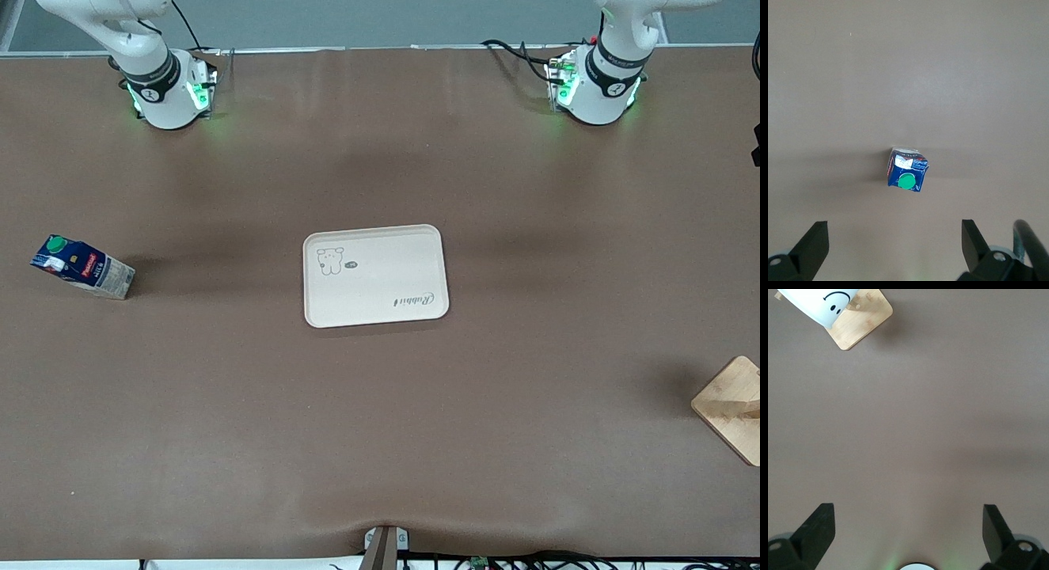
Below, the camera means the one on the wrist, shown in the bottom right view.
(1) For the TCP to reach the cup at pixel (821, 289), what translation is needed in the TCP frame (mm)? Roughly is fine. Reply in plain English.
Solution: About 127 mm to the left, 224 mm up and 188 mm forward.
